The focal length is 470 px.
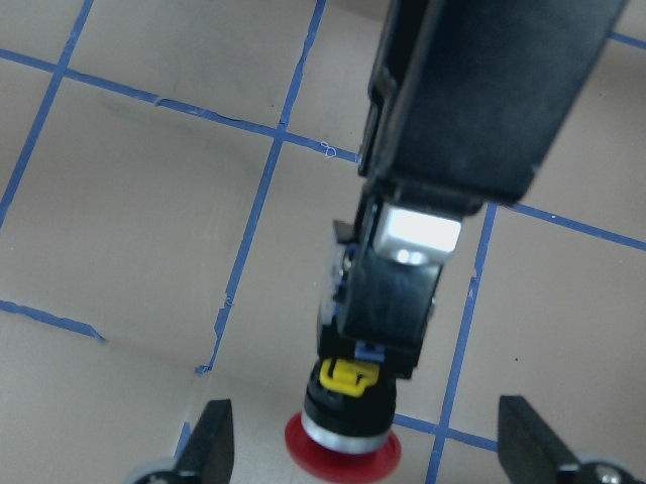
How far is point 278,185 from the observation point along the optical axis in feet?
1.538

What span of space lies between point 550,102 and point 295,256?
1.075ft

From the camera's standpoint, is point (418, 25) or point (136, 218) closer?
point (418, 25)

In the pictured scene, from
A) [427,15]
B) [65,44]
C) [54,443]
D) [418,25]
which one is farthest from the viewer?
[65,44]

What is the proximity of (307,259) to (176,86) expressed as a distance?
21.7 cm

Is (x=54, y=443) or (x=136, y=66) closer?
(x=54, y=443)

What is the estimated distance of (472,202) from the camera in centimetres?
20.7

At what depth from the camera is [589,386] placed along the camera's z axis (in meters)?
0.474

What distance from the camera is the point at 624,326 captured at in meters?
0.485

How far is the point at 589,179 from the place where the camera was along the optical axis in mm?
499

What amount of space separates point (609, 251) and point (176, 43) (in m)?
0.494

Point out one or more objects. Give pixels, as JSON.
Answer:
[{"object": "red cap", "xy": [345, 467]}]

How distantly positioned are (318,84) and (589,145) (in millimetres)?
296

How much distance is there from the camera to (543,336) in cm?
47.6

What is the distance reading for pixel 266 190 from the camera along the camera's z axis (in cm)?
46.8

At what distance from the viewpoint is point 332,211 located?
47.1 centimetres

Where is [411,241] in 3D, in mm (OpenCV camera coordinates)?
(36, 0, 213)

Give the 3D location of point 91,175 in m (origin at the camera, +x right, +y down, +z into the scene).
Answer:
(-0.231, -0.064, 0.454)
